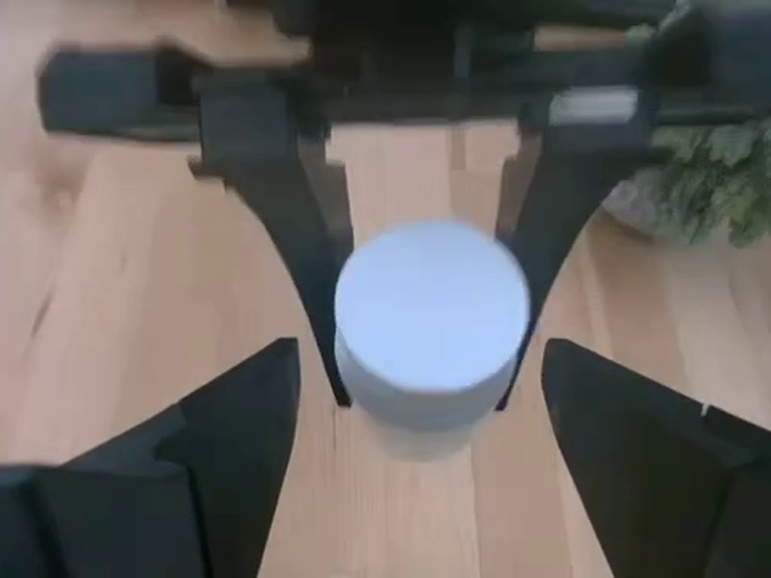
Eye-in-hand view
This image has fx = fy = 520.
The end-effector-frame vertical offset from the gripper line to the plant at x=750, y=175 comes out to 1.9 cm up.
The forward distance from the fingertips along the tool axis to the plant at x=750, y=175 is 16.7 cm.
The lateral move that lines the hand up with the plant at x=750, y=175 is 18.2 cm to the right.
